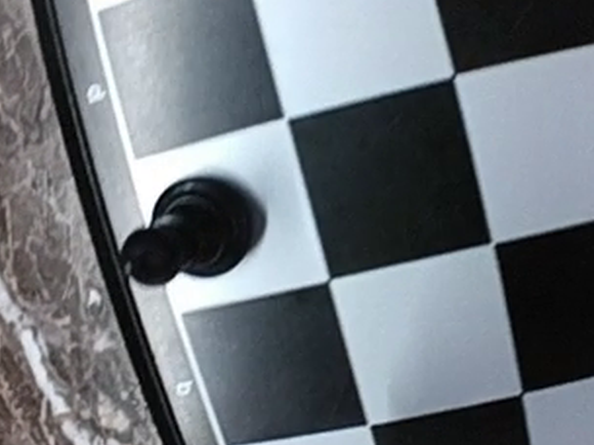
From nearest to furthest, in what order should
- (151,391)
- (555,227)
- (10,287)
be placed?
1. (555,227)
2. (151,391)
3. (10,287)

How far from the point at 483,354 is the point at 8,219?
4.54 inches

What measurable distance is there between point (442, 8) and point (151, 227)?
6.3 cm

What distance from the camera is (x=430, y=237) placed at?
0.122 m

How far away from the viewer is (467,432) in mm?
128

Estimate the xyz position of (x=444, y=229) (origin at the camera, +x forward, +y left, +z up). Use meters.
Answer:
(0.121, -0.027, -0.001)

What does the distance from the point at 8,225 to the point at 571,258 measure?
0.129m

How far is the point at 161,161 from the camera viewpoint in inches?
5.06

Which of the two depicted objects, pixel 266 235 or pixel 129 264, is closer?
pixel 129 264

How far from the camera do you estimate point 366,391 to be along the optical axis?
0.426ft

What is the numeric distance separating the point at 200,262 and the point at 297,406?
0.125 feet

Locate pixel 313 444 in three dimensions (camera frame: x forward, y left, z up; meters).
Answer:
(0.134, -0.003, -0.046)

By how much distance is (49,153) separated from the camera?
0.495 ft

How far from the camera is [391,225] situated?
12.3cm

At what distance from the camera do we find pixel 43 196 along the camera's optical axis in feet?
0.502

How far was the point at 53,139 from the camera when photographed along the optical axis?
150 millimetres

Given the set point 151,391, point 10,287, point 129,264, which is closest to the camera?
point 129,264

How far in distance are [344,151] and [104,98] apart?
4.9cm

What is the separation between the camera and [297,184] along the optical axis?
0.124 metres

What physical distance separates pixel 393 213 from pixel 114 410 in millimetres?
89

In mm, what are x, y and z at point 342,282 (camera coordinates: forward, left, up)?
(126, -9, -11)

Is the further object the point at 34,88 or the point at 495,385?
the point at 34,88
